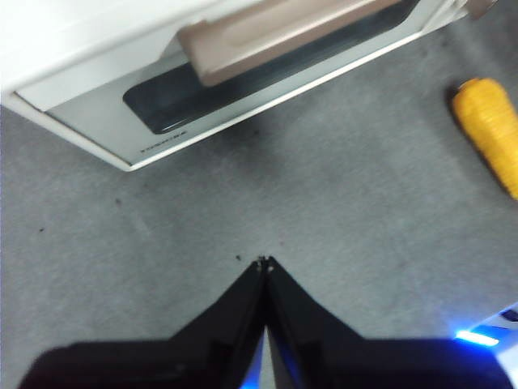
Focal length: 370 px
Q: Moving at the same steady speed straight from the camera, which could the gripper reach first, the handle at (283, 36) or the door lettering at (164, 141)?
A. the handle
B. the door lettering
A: A
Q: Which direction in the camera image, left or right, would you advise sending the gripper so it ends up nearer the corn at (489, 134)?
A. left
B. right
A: B
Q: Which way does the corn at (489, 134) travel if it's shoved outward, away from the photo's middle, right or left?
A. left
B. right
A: B
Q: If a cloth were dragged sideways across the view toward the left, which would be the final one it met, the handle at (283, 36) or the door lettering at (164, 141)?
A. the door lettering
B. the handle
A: A
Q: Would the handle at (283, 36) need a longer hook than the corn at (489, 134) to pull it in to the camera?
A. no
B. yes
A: A
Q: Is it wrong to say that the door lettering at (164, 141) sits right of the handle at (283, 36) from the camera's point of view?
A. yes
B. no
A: A
